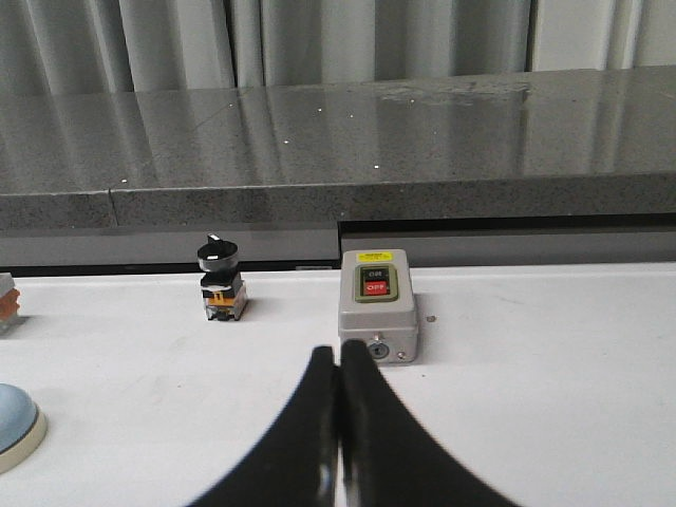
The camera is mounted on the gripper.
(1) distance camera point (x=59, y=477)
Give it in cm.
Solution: Maybe 32.1 centimetres.
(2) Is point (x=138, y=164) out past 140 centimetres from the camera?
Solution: no
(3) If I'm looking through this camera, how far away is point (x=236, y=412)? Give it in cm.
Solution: Estimated at 36.3 centimetres.
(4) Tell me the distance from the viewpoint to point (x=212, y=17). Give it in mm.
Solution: The camera is 1009 millimetres from point (x=212, y=17).
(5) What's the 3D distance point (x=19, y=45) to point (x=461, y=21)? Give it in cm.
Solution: 92.3 centimetres or so.
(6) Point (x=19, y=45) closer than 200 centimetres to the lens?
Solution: yes
